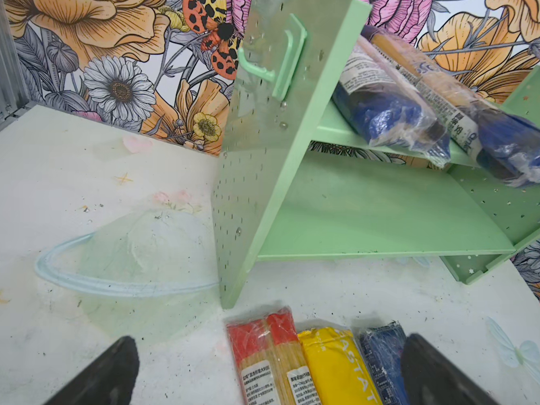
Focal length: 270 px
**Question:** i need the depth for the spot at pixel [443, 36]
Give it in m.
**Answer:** 0.444

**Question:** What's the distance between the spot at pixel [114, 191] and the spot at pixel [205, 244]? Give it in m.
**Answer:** 0.168

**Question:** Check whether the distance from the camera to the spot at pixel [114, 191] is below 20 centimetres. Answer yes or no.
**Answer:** no

